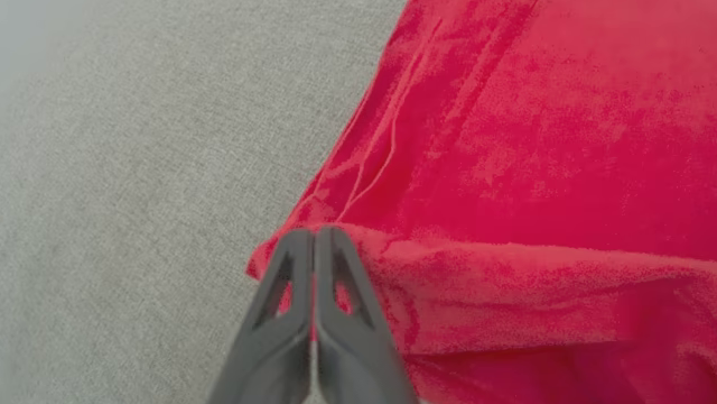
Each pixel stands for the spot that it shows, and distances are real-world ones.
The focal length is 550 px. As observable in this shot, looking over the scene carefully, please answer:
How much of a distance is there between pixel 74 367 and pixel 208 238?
9.6cm

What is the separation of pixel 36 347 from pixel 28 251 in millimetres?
78

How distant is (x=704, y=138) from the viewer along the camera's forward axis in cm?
16.8

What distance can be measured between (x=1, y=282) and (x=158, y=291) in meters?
0.15

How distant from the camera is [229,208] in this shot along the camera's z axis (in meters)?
0.26

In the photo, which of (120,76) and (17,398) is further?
(120,76)

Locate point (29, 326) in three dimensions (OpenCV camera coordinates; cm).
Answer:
(-18.6, 7.0, 29.8)

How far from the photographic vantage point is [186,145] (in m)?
0.31

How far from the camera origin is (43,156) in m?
0.39

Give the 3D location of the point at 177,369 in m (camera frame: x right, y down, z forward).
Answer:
(-0.077, 0.072, 0.228)

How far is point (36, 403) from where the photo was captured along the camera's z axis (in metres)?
0.26

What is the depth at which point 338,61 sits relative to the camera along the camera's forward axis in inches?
11.06

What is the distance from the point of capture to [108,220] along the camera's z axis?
1.014 ft

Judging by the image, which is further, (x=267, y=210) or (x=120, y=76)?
(x=120, y=76)

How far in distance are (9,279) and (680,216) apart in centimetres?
35.6

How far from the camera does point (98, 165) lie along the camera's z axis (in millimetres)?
344

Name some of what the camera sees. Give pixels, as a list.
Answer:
- red fabric garment (680, 120)
